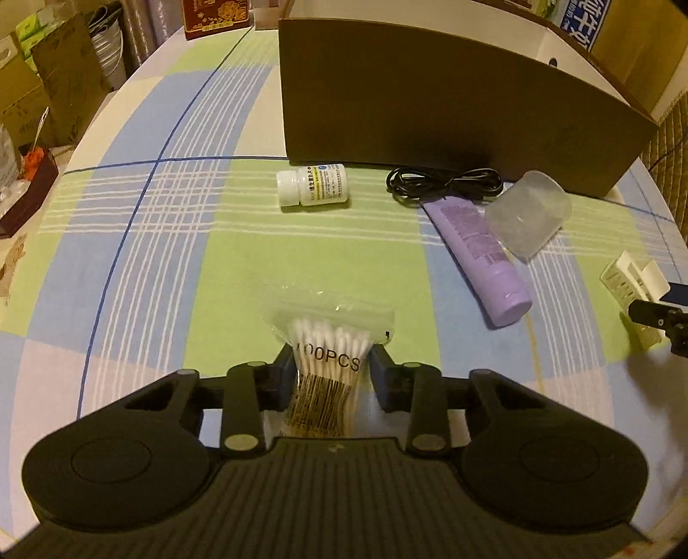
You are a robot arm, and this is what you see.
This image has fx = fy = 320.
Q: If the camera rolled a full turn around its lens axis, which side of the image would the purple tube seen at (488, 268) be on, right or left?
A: right
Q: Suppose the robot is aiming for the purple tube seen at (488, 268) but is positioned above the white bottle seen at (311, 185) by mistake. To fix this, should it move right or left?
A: right
